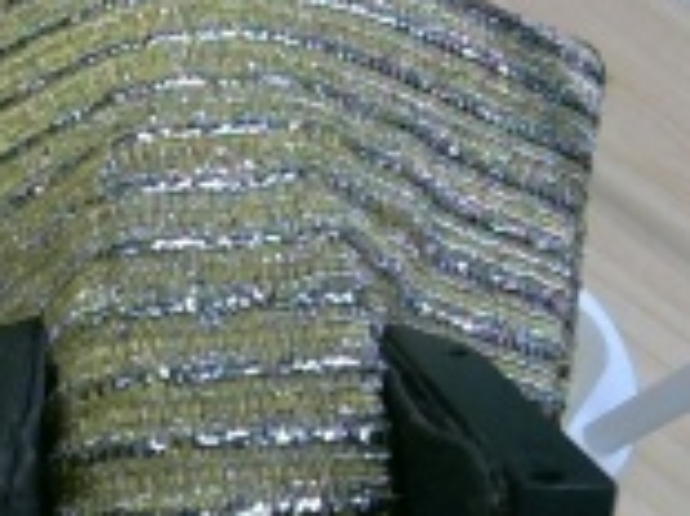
Let me know the depth of the spot at x=282, y=371. Answer: Approx. 9.0 centimeters.
The spot at x=429, y=37 is it farther from camera than the spot at x=269, y=491? (yes/no) Answer: Yes.
i need the depth for the glittery scouring cloth seen at x=193, y=278 Answer: Approx. 9.3 centimeters.
How far away from the viewer does the spot at x=42, y=304 sit? Answer: Approx. 9.7 centimeters.
Check: the spot at x=514, y=264 nearer than 30 centimeters to camera? (yes/no) Answer: Yes.
Okay, how far behind the spot at x=175, y=371 does the spot at x=531, y=366 sit? Answer: Approx. 3.6 centimeters.
